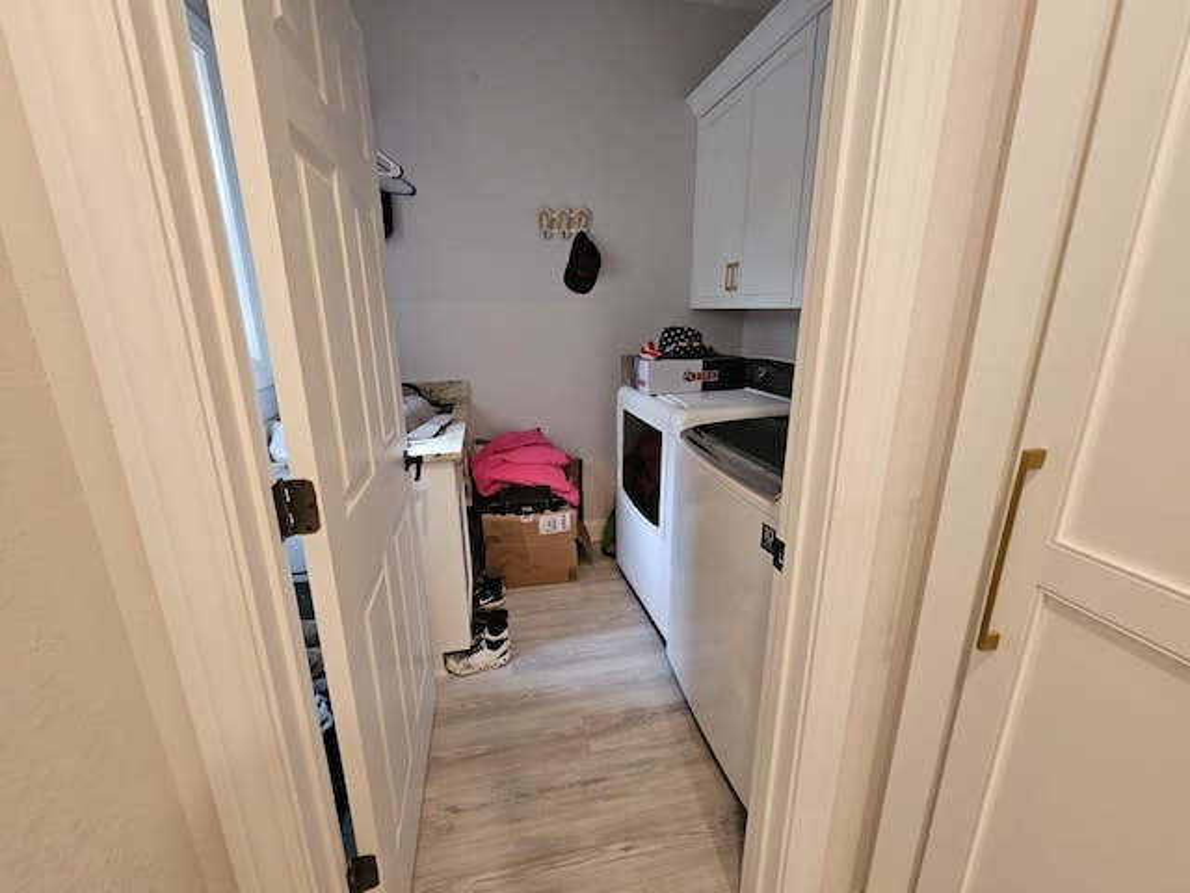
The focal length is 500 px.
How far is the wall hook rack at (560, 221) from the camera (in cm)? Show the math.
Endpoints: (536, 221), (591, 221)
Physical size ≈ 27.2 cm
Apparent size = 591 − 536 = 55 px
Distance from the camera = focal length × physical size / apparent size = 500 × 27.2 / 55 = 247.3 cm
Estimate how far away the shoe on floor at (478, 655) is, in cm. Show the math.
Endpoints: (445, 666), (511, 648)
Physical size ≈ 26.0 cm
Apparent size = √((511 − 445)² + (666 − 648)²) = 68 px
Distance from the camera = focal length × physical size / apparent size = 500 × 26.0 / 68 = 191.2 cm
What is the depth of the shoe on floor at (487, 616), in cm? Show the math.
Endpoints: (471, 617), (508, 617)
Physical size ≈ 15.0 cm
Apparent size = 508 − 471 = 37 px
Distance from the camera = focal length × physical size / apparent size = 500 × 15.0 / 37 = 202.7 cm
